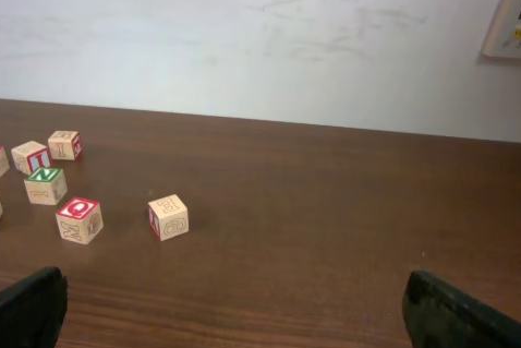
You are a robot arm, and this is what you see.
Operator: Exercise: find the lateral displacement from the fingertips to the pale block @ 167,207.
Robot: My estimate is 67 mm left.
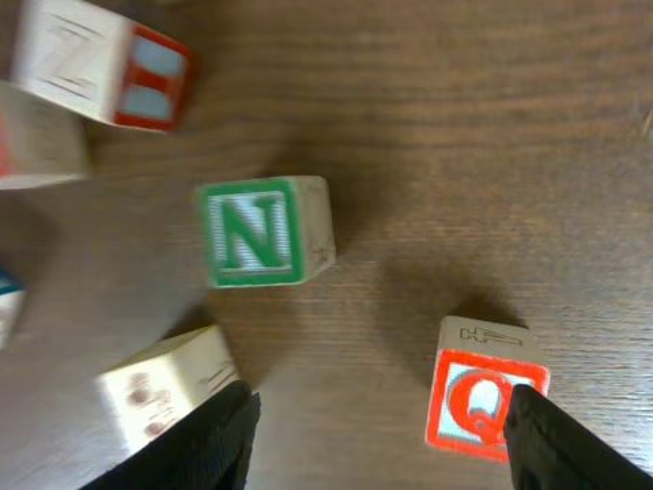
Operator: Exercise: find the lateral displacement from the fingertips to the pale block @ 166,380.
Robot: My estimate is 66 mm left.
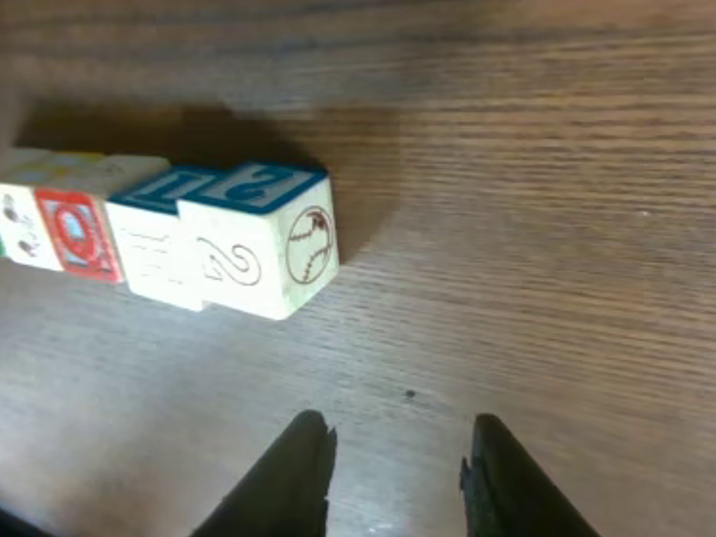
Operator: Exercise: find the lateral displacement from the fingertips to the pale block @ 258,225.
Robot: My estimate is 33 mm left.
